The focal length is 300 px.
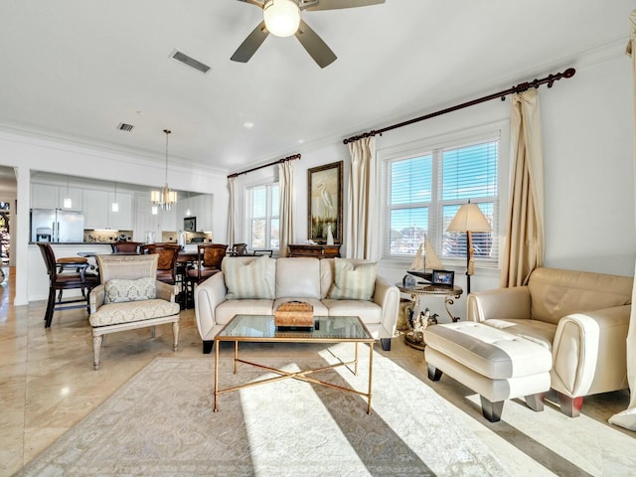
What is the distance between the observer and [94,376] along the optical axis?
2.31m

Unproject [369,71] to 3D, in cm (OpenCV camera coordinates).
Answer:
(52, -169, 299)

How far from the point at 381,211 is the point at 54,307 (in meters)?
4.31

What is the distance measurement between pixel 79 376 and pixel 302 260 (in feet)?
7.23

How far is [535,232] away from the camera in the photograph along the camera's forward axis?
2.84m

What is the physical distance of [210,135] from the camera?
16.1 ft

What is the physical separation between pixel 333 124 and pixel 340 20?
7.06ft

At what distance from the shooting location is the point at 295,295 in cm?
329

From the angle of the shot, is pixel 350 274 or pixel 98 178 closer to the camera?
pixel 350 274

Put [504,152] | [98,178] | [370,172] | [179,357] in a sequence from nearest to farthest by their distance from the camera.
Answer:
[179,357] → [504,152] → [370,172] → [98,178]

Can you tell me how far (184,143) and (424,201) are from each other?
425 cm

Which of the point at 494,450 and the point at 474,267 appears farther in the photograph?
the point at 474,267

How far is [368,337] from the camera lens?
1859 mm

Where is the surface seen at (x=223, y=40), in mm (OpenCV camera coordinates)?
(-819, -1711, 2547)

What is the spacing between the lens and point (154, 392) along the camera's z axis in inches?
81.0

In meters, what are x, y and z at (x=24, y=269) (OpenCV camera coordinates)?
(-4.62, 0.49, 4.64)

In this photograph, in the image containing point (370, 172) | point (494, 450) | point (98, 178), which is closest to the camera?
point (494, 450)

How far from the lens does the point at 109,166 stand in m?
5.46

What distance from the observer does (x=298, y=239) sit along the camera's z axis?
5.48 meters

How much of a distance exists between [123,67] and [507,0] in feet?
11.1

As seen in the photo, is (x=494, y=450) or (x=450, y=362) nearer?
(x=494, y=450)

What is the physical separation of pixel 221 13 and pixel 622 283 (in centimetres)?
356

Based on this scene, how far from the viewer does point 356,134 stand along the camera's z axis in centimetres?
455
